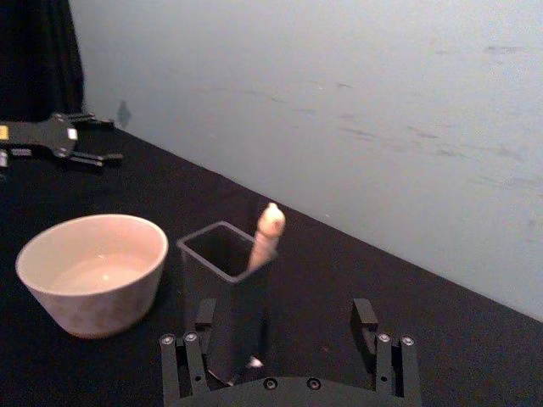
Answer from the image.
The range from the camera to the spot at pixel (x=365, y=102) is 457 millimetres.
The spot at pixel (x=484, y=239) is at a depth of 415 millimetres.
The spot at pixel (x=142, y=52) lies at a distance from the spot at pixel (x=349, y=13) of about 494 millimetres.
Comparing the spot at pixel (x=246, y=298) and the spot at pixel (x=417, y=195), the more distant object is the spot at pixel (x=417, y=195).
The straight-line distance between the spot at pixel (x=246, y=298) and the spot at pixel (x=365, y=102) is 331 millimetres.
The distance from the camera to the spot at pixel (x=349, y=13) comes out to 435 millimetres.
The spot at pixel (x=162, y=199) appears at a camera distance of 568 millimetres.
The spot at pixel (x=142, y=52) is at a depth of 733 millimetres.
